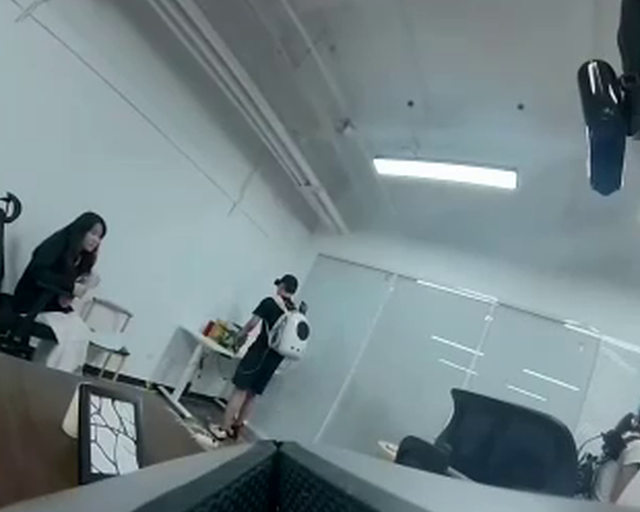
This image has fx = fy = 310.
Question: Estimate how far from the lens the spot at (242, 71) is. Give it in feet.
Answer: 7 feet

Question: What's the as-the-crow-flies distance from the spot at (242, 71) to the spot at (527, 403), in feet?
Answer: 12 feet

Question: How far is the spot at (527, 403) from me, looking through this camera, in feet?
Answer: 8 feet

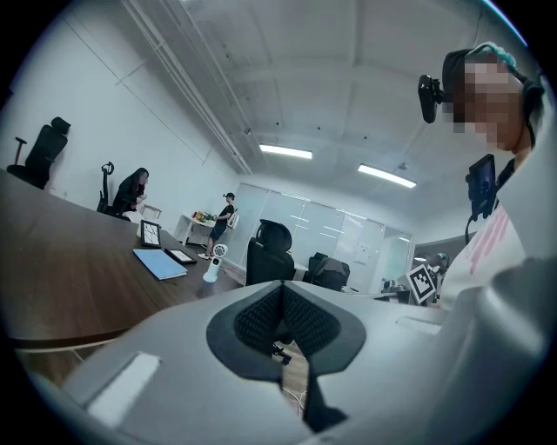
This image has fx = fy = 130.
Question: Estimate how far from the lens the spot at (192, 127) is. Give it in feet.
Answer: 7 feet

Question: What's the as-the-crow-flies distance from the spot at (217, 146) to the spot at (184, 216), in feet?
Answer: 7 feet

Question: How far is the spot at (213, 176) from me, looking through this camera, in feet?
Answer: 11 feet

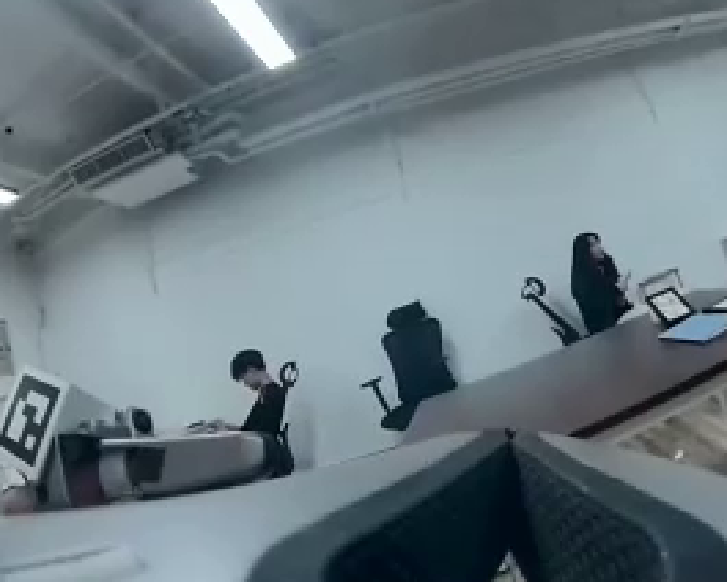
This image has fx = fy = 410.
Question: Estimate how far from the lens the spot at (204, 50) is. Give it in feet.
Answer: 11 feet

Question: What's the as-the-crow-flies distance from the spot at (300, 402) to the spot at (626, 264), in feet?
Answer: 10 feet

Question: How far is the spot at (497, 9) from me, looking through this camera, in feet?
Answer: 10 feet

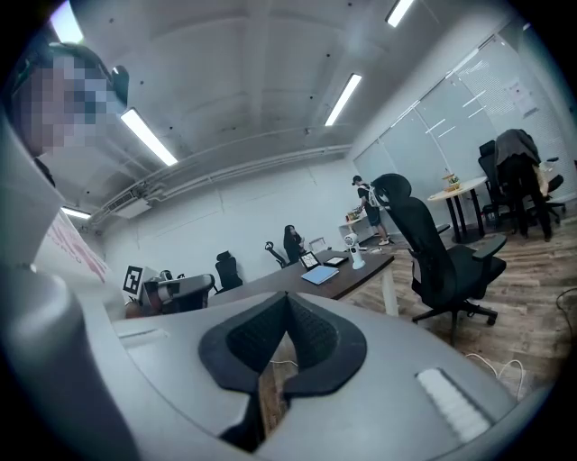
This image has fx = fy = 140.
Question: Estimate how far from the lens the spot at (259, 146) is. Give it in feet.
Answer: 11 feet

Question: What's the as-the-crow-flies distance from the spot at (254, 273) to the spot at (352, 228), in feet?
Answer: 9 feet

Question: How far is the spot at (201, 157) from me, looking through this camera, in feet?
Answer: 9 feet

